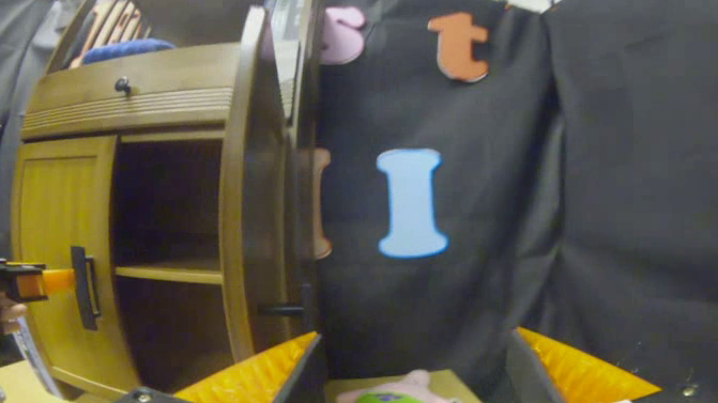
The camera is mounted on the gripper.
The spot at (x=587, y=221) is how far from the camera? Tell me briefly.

Close to 30.5 inches.

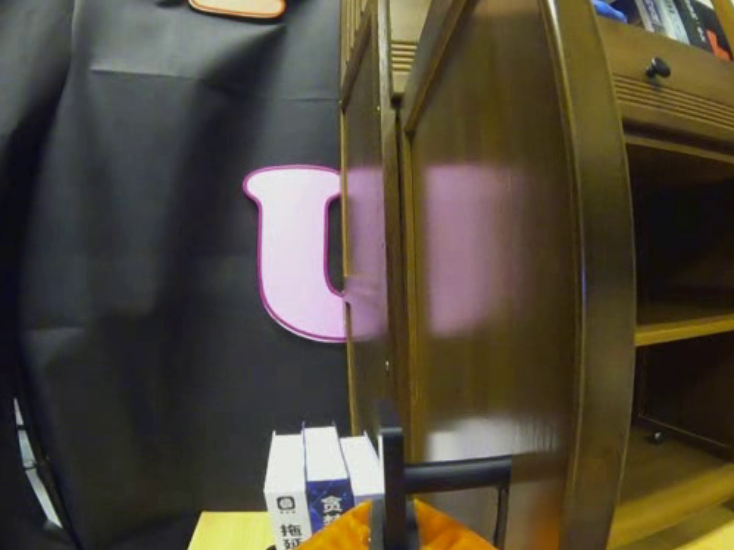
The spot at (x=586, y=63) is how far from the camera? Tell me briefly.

Close to 4.4 inches.

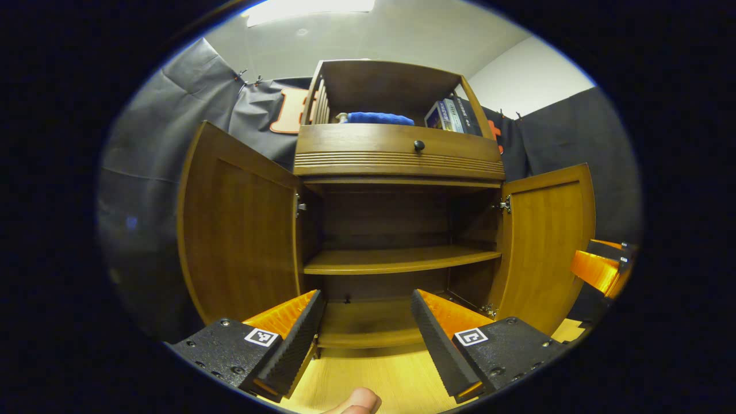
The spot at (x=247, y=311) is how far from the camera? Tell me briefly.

Close to 6.4 inches.

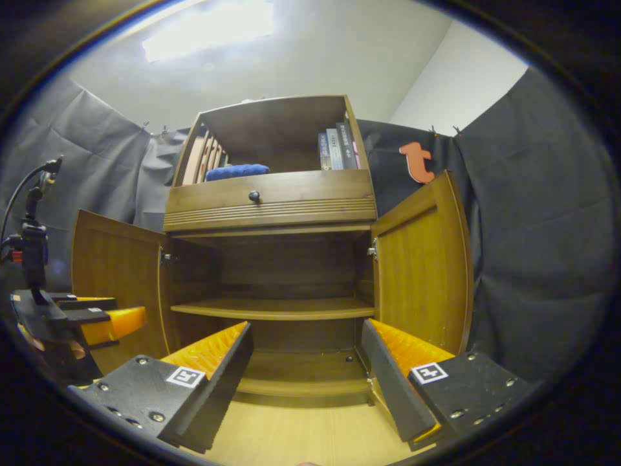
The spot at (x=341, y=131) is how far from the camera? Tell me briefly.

Close to 26.4 inches.

